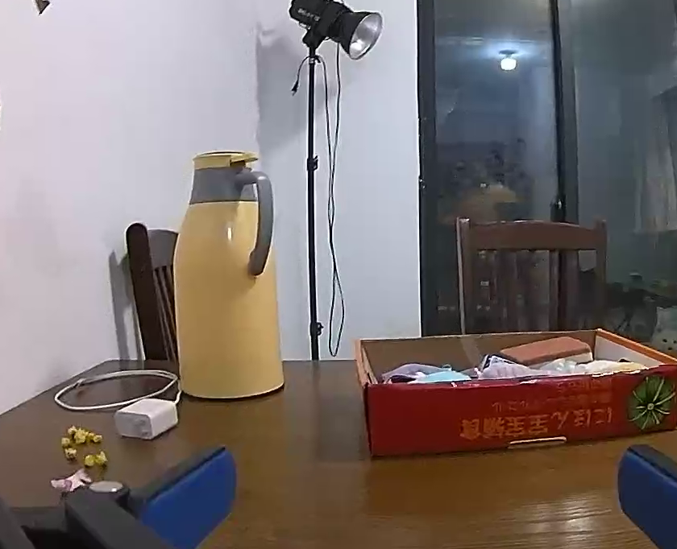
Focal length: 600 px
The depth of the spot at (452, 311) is 234.3 cm.
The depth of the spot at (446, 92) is 231.1 cm.
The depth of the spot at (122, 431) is 61.0 cm.
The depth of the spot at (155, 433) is 60.2 cm.
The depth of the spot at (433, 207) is 233.9 cm.
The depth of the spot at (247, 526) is 41.3 cm.
